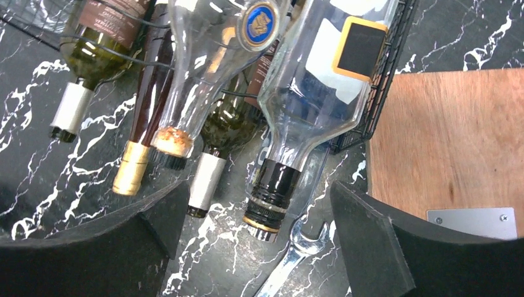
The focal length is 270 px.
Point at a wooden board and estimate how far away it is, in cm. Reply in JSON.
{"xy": [446, 145], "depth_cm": 32.7}
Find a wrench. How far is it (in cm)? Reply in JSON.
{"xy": [306, 247], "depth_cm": 33.8}
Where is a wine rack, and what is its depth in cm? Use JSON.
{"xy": [37, 17], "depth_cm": 38.3}
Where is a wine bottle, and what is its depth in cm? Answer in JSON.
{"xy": [104, 28], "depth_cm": 29.7}
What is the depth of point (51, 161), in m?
0.369
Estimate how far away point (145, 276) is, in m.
0.092
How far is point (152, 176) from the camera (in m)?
0.359
